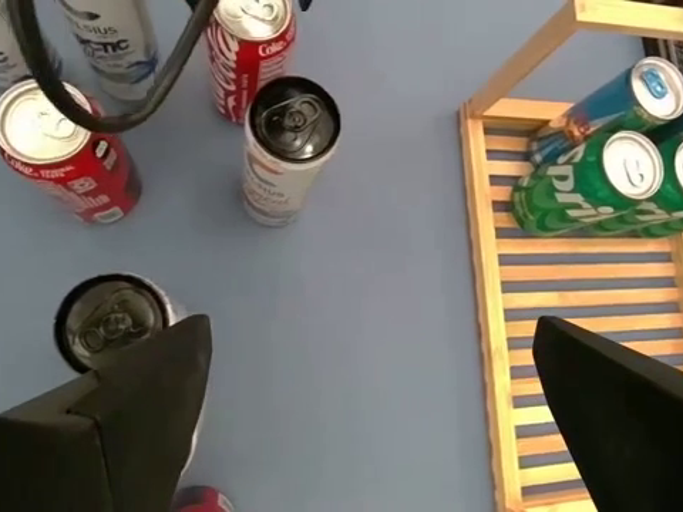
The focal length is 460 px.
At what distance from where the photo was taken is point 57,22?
39.1cm

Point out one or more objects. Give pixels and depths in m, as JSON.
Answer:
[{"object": "silver can", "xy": [108, 320], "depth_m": 0.226}]

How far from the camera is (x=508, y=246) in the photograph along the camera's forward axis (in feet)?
1.49

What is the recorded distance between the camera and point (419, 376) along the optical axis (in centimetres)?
41.7

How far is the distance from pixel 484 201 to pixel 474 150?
0.05 metres

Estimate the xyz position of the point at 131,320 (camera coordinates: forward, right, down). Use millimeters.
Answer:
(229, -105, 33)

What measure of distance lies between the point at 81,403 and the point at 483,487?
43.0cm

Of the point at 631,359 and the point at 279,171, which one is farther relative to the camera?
the point at 279,171

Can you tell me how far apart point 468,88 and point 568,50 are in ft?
0.46

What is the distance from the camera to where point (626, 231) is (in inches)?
19.02

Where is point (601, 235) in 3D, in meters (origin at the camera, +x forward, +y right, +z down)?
(0.472, 0.264, -0.021)

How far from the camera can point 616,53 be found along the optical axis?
0.54 meters

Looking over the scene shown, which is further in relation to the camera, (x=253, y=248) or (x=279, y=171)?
(x=253, y=248)

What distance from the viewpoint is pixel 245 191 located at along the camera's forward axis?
36.8 cm

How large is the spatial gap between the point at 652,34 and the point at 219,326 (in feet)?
1.29

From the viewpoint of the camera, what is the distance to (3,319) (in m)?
0.34

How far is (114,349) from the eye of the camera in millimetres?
225

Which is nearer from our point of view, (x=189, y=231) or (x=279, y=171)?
(x=279, y=171)
